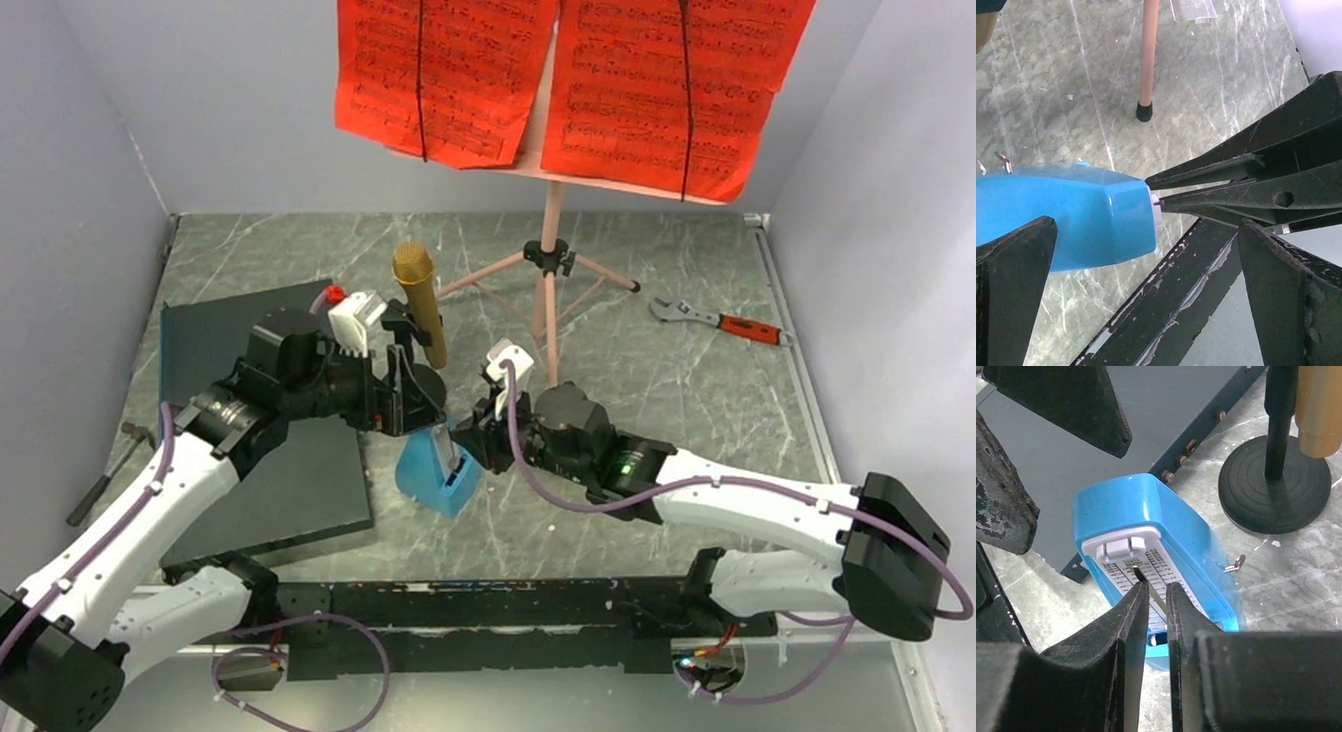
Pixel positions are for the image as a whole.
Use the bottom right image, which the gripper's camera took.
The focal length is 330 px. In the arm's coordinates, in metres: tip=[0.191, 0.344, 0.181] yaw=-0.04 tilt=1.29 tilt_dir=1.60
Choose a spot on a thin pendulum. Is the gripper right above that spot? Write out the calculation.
Thin pendulum: at (1138, 572)
Spot straight below the gripper: (1209, 640)
Error right in the image ≈ -0.008 m
Error up in the image ≈ 0.008 m
Image right, in the arm's axes = (cos(yaw), sin(yaw)) = (cos(-0.04), sin(-0.04)) = (0.999, -0.040)
Image up, in the arm's axes = (-sin(yaw), cos(yaw)) = (0.040, 0.999)
Move = error right * image right + error up * image up = -0.008 * (0.999, -0.040) + 0.008 * (0.040, 0.999) = (-0.008, 0.008) m
New position = tip + move = (0.191, 0.344) + (-0.008, 0.008) = (0.183, 0.352) m
Distance to move = sqrt((-0.008)^2 + 0.008^2) = 0.011 m
Lined up (within 0.02 m)? 0.011 < 0.02, so yes
